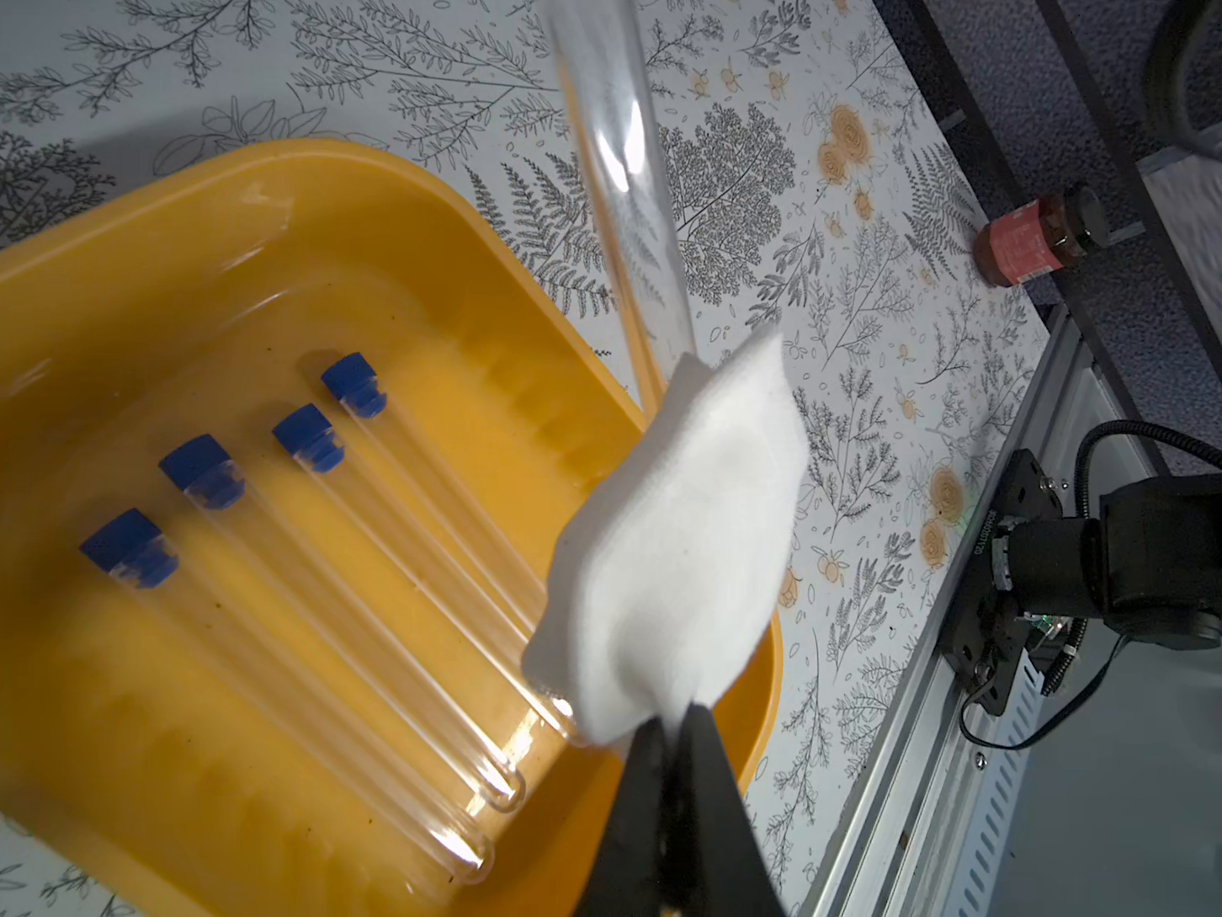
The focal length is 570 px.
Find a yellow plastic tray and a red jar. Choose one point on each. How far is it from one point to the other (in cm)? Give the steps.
Yellow plastic tray: pixel (156, 325), depth ≈ 17.1 cm
Red jar: pixel (1038, 241), depth ≈ 46.2 cm
Gap across the image ≈ 46.7 cm
Depth gap = 46.2 - 17.1 = 29.1 cm
Straight-line distance = sqrt(gap across the image^2 + depth gap^2) = sqrt(46.7^2 + 29.1^2) = 55.0 cm
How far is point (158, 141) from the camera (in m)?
0.197
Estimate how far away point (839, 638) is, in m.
0.327
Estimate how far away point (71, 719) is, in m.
0.134
